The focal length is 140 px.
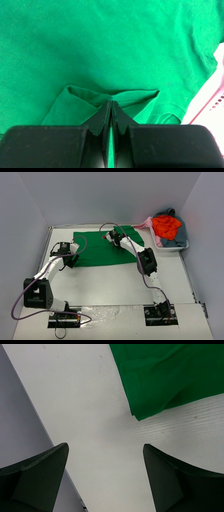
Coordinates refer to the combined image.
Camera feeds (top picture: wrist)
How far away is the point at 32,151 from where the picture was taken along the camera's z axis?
0.030 metres

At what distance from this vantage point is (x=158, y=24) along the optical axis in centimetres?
16.3

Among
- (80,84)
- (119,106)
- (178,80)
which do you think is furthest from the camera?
(178,80)

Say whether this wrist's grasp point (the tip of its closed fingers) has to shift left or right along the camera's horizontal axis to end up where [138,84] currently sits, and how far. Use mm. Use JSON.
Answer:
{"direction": "right", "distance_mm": 38}

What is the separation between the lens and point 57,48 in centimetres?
12.0

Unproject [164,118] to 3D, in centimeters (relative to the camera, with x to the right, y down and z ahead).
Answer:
(10.4, 6.7, 26.4)

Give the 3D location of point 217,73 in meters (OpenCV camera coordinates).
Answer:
(0.235, -0.022, 0.299)

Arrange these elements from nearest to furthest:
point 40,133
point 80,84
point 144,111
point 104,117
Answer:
point 40,133, point 104,117, point 80,84, point 144,111

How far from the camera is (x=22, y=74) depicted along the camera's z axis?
4.52 inches

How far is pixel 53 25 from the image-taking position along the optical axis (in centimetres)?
11.1

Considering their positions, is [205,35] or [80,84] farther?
[205,35]

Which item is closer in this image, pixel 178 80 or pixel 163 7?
pixel 163 7

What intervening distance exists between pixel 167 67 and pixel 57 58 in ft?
0.514

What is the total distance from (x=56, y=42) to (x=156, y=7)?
0.374 feet

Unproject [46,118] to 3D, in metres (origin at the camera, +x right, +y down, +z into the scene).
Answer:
(-0.066, 0.036, 0.142)

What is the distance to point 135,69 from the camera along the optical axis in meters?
0.177

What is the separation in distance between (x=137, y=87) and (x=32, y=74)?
0.128 m

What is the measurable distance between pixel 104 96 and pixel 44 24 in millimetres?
97

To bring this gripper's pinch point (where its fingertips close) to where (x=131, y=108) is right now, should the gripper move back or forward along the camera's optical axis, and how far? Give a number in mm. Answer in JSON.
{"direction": "forward", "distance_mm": 52}

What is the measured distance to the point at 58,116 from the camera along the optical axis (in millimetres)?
144

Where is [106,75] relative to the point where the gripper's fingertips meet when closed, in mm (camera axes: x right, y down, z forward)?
(-5, -30, 9)

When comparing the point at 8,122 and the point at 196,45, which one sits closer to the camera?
the point at 8,122

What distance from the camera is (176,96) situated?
251 mm

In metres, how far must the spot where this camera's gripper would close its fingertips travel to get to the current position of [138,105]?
0.069

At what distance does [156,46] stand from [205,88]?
21.2 cm

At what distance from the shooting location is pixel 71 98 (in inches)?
5.64

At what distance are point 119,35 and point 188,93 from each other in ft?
0.640
